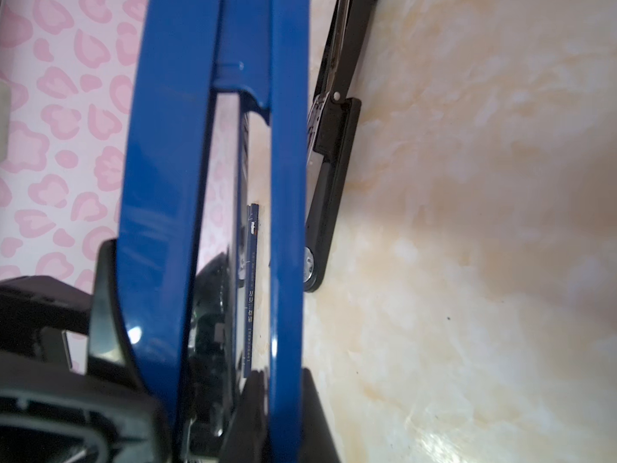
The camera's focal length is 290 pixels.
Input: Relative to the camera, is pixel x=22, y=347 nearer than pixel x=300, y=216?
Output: no
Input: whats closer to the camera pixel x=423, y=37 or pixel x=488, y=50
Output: pixel x=488, y=50
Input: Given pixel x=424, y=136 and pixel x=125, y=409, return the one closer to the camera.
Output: pixel x=125, y=409
